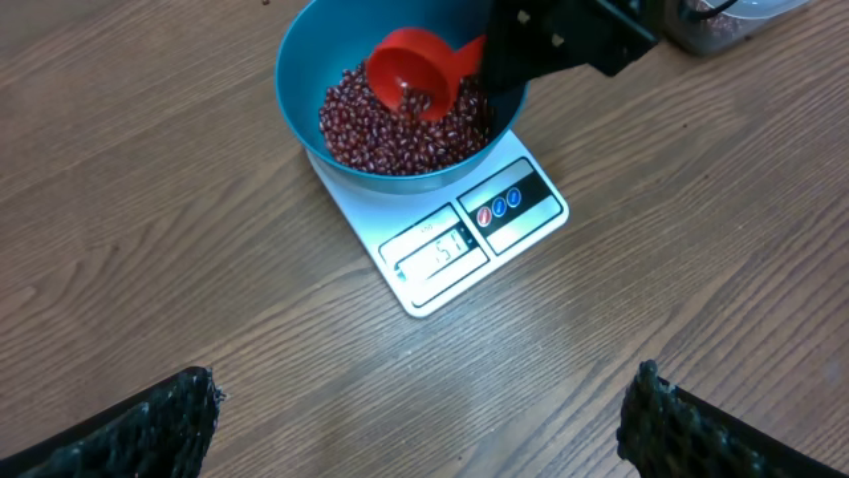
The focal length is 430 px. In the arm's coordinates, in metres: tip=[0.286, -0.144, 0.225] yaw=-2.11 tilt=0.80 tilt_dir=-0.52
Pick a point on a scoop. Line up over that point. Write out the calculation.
Scoop: pixel (414, 61)
Spot straight below the gripper: (428, 394)
Offset right in the picture ~ -0.010 m
Offset up in the picture ~ 0.202 m
Picture right, in the arm's axes = (cos(yaw), sin(yaw)) = (cos(-2.11), sin(-2.11)) = (-0.513, -0.858)
Picture up, in the arm's axes = (-sin(yaw), cos(yaw)) = (0.858, -0.513)
Move = offset right * picture right + offset up * picture up = -0.010 * (-0.513, -0.858) + 0.202 * (0.858, -0.513) = (0.178, -0.095) m
Goal = tip + move = (0.286, -0.144) + (0.178, -0.095) = (0.464, -0.239) m
Length of the move = sqrt(0.178**2 + (-0.095)**2) = 0.202 m
Lined up before moving (within 0.02 m)? 0.202 >= 0.02, so no
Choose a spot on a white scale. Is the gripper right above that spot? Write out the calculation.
White scale: pixel (443, 234)
Spot straight below the gripper: (428, 394)
Offset right in the picture ~ 0.011 m
Offset up in the picture ~ 0.116 m
Picture right, in the arm's axes = (cos(yaw), sin(yaw)) = (cos(-2.11), sin(-2.11)) = (-0.513, -0.858)
Picture up, in the arm's axes = (-sin(yaw), cos(yaw)) = (0.858, -0.513)
Move = offset right * picture right + offset up * picture up = 0.011 * (-0.513, -0.858) + 0.116 * (0.858, -0.513) = (0.094, -0.069) m
Goal = tip + move = (0.286, -0.144) + (0.094, -0.069) = (0.380, -0.213) m
Length of the move = sqrt(0.094**2 + (-0.069)**2) = 0.117 m
Lined up (within 0.02 m)? 0.117 >= 0.02, so no
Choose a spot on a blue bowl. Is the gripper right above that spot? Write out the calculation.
Blue bowl: pixel (337, 31)
Spot straight below the gripper: (428, 394)
Offset right in the picture ~ -0.071 m
Offset up in the picture ~ 0.257 m
Picture right, in the arm's axes = (cos(yaw), sin(yaw)) = (cos(-2.11), sin(-2.11)) = (-0.513, -0.858)
Picture up, in the arm's axes = (-sin(yaw), cos(yaw)) = (0.858, -0.513)
Move = offset right * picture right + offset up * picture up = -0.071 * (-0.513, -0.858) + 0.257 * (0.858, -0.513) = (0.257, -0.071) m
Goal = tip + move = (0.286, -0.144) + (0.257, -0.071) = (0.543, -0.215) m
Length of the move = sqrt(0.257**2 + (-0.071)**2) = 0.267 m
Lined up (within 0.02 m)? 0.267 >= 0.02, so no
